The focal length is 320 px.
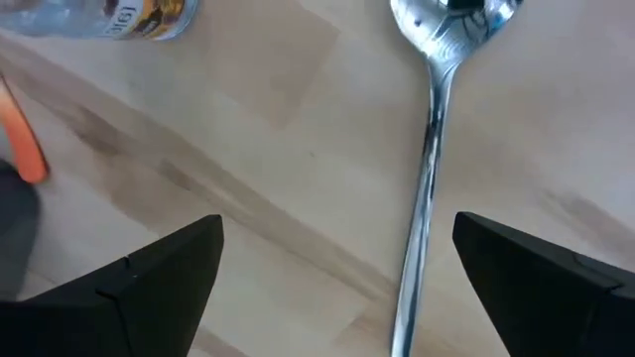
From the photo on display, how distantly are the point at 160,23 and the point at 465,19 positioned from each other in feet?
0.333

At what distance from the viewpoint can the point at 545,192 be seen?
11.8 centimetres

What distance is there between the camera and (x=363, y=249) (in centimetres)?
14.5

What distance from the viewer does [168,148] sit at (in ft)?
0.483

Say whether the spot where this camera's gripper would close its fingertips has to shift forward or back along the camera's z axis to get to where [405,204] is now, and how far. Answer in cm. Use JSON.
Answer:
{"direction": "forward", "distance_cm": 2.3}

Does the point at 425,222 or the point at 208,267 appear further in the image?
the point at 425,222

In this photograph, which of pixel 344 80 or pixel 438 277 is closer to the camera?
pixel 344 80

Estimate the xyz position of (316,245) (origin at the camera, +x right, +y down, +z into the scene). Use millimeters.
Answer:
(0, 32, 150)

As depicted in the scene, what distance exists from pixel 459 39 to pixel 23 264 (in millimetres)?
270

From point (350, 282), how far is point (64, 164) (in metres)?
0.157

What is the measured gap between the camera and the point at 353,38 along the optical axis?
11.3cm

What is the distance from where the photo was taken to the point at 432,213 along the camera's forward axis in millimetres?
131

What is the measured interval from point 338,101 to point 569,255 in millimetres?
84

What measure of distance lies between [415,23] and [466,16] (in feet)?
0.048

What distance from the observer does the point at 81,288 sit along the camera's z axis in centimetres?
6.1

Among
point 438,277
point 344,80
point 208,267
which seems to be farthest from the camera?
point 438,277

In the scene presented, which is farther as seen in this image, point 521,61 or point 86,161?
point 86,161

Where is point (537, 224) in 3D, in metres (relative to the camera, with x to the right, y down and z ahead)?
(0.086, 0.019, 0.124)

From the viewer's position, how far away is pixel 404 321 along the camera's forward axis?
0.153m

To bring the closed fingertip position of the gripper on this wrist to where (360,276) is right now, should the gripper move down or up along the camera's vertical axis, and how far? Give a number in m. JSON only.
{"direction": "down", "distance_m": 0.028}

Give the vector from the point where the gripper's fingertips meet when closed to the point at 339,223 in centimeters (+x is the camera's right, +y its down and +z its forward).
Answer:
(0.0, 0.2, 3.4)

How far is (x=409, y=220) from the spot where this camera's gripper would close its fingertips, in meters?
0.038

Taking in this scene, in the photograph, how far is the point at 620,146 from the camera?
0.352ft

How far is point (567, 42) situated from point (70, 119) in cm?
20.4

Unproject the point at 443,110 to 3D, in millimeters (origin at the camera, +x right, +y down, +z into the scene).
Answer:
(46, -23, 115)

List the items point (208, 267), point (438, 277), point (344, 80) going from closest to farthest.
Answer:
point (208, 267)
point (344, 80)
point (438, 277)

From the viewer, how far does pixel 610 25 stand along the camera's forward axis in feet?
0.316
